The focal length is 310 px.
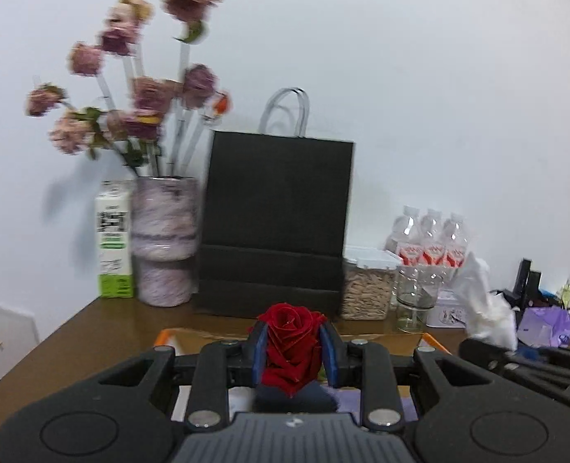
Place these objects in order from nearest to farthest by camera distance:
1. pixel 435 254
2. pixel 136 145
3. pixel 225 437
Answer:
pixel 225 437
pixel 136 145
pixel 435 254

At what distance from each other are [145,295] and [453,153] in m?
0.746

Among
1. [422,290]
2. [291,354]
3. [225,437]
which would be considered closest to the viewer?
[225,437]

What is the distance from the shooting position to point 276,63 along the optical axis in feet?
1.953

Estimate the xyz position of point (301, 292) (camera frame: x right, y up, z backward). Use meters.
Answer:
(0.029, -0.110, -0.547)

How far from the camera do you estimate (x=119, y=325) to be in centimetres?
45.3

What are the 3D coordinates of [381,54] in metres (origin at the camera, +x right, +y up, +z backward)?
(0.213, 0.409, -0.594)

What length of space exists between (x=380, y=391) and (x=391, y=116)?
66.0cm

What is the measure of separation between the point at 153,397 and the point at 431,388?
0.244ft

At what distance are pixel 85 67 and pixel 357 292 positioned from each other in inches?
25.65

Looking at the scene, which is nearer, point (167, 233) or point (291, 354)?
point (291, 354)

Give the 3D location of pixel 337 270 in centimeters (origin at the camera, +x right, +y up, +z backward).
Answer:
(9.3, -7.0, -54.4)

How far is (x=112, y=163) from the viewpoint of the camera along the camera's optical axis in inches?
24.39

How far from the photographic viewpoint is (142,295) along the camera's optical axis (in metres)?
0.562

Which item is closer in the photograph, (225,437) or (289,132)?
(225,437)

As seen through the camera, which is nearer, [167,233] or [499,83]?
[167,233]

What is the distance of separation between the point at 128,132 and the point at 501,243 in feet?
2.872

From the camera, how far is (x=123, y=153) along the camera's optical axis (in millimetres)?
489

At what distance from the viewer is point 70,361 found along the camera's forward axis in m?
0.325

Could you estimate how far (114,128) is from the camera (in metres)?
0.488

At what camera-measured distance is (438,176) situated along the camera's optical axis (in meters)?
0.641

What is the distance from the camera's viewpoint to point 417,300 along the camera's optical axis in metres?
0.550

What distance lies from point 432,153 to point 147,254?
2.093 feet
